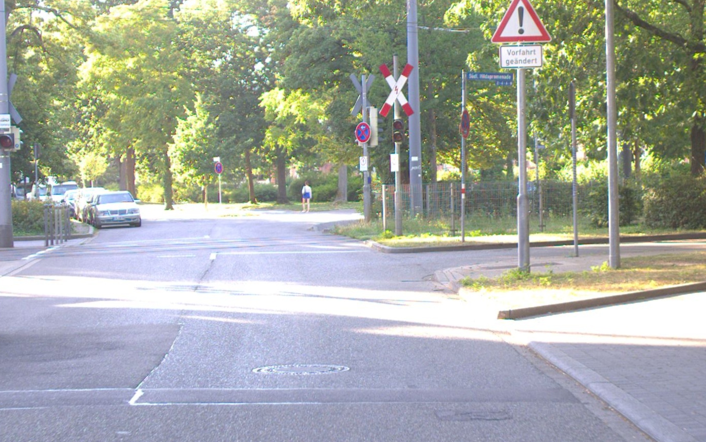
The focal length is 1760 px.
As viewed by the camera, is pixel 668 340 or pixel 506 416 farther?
pixel 668 340

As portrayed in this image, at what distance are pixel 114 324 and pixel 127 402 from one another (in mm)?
6968

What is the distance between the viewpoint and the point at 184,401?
12.0 metres

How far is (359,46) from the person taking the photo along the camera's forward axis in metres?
58.3

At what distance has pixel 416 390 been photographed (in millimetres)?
12824

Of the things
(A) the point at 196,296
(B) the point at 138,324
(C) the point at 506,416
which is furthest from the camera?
(A) the point at 196,296

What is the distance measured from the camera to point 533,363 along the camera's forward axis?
14.9 m

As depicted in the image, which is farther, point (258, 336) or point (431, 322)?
point (431, 322)

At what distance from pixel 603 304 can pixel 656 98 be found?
17.3 metres

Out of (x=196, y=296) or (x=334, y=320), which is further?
(x=196, y=296)

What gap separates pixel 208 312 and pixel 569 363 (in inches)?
276

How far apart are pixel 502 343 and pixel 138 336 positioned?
364 cm

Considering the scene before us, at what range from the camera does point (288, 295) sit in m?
23.7

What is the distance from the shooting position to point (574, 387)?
13133mm

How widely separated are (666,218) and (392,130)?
1385cm

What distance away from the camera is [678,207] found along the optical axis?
3774cm

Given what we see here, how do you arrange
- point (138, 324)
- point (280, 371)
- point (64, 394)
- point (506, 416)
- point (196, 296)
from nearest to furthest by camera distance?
point (506, 416) < point (64, 394) < point (280, 371) < point (138, 324) < point (196, 296)

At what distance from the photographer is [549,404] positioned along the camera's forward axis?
39.4 ft

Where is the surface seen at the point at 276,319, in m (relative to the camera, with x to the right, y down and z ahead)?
(-0.85, 1.09, 19.64)

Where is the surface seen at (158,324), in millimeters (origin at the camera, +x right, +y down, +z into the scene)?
(-2095, 1110, 19012)

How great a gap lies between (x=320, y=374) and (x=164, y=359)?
187cm

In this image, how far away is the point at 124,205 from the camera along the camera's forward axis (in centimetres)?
6808

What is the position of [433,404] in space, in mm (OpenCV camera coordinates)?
(547, 1239, 11999)
